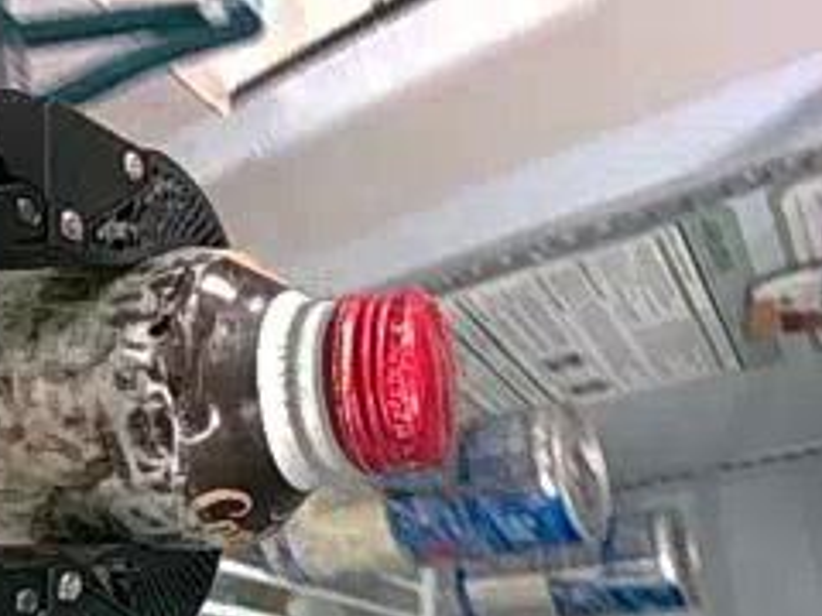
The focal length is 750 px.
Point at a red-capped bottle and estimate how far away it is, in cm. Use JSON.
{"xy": [135, 405], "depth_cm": 12.3}
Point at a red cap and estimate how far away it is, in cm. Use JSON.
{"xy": [388, 343], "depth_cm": 12.5}
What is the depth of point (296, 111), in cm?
25.8
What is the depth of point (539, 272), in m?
0.32
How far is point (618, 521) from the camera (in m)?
0.39
